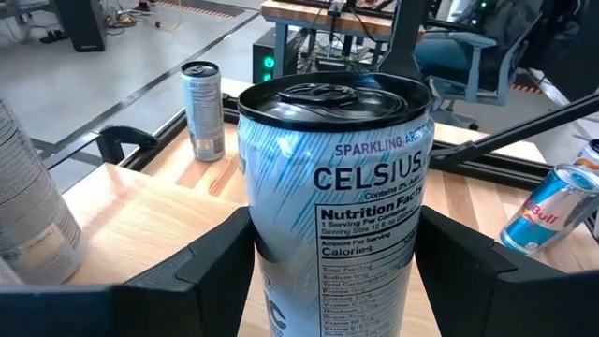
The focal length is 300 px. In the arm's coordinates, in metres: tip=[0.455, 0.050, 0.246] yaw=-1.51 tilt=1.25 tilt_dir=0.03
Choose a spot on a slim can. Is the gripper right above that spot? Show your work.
Slim can: at (562, 201)
Spot straight below the gripper: (329, 223)
Gap right in the image ≈ 0.326 m
Gap up in the image ≈ 0.194 m
Image right, in the arm's axes = (cos(yaw), sin(yaw)) = (cos(-1.51), sin(-1.51)) = (0.061, -0.998)
Image up, in the arm's axes = (-sin(yaw), cos(yaw)) = (0.998, 0.061)
Move = gap right × image right + gap up × image up = 0.326 × (0.061, -0.998) + 0.194 × (0.998, 0.061) = (0.213, -0.314) m
New position = tip + move = (0.455, 0.050) + (0.213, -0.314) = (0.668, -0.264) m
Distance to move = √(0.213² + (-0.314)²) = 0.379 m
Lined up (within 0.02 m)? 0.379 ≥ 0.02, so no
